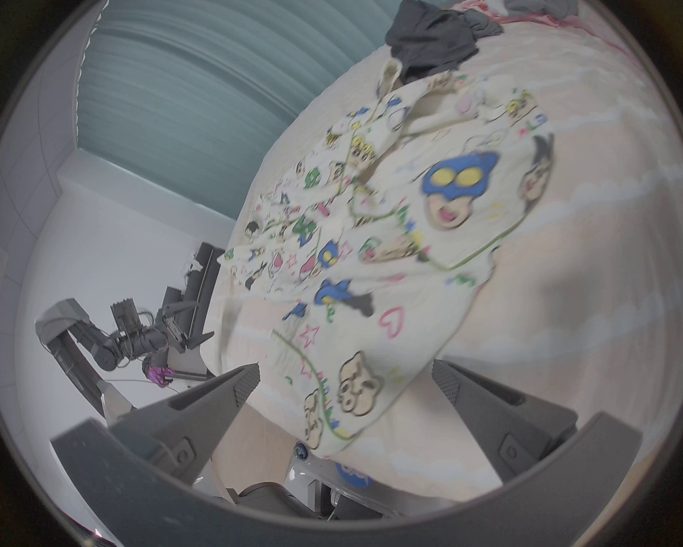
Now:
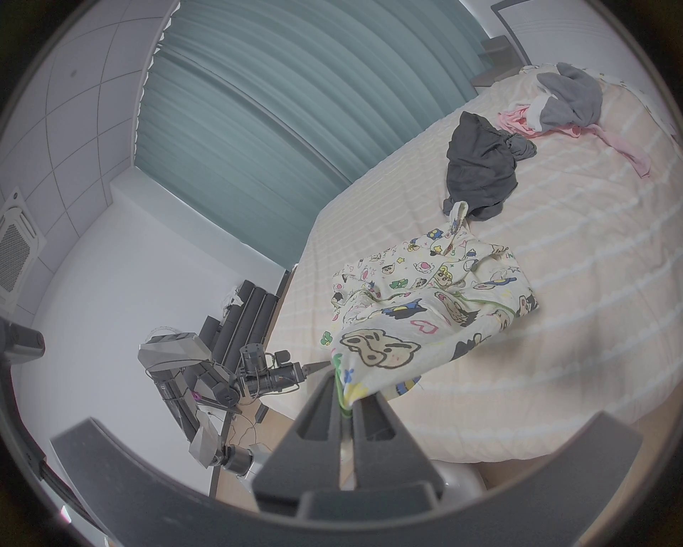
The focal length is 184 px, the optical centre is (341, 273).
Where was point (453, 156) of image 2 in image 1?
[393, 39]
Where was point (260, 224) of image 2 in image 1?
[209, 179]
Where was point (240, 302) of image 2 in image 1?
[200, 267]
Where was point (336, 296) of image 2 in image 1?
[251, 226]
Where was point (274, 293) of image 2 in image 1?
hidden
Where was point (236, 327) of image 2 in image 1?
[199, 293]
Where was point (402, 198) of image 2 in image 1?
[338, 104]
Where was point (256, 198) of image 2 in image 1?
[201, 150]
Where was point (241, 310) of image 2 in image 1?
[201, 275]
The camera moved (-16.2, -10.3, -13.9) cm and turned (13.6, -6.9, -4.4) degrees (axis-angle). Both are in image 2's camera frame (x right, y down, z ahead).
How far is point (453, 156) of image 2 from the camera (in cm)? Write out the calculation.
In image 1: (393, 39)
Lens distortion: too large to triangulate
Depth by eye: about 47.2 cm
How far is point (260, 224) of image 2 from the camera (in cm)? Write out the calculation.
In image 1: (209, 179)
Lens distortion: too large to triangulate
Depth by eye: about 217.5 cm
